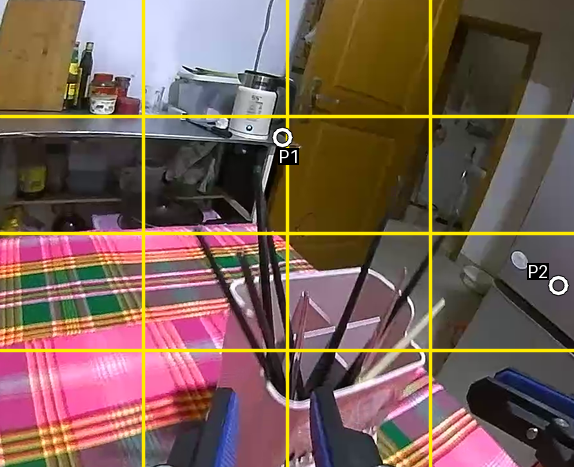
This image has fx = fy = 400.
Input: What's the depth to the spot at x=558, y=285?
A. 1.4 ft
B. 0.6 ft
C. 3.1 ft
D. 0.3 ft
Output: C.
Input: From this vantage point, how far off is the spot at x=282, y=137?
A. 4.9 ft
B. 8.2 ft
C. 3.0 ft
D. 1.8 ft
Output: A.
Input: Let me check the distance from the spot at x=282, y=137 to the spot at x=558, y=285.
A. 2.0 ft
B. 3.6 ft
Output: B.
